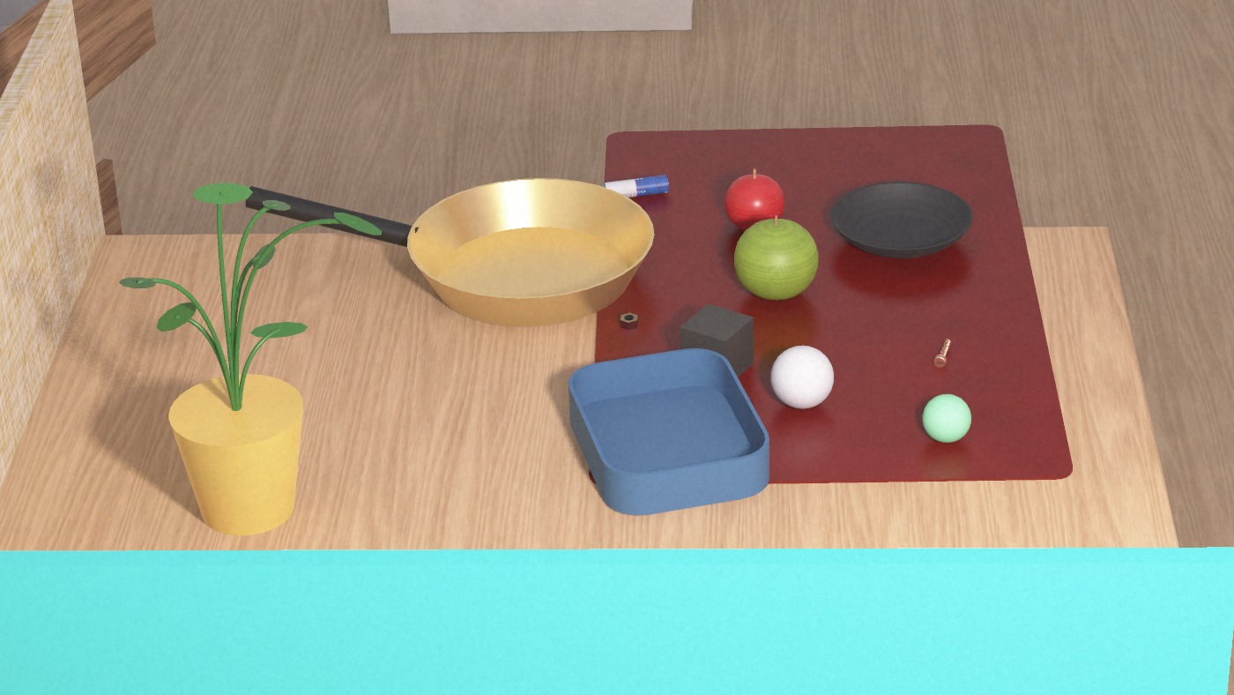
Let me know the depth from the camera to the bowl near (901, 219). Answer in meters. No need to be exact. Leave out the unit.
2.8
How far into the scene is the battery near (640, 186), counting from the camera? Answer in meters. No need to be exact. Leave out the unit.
2.9
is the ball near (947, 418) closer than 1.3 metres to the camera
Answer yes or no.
No.
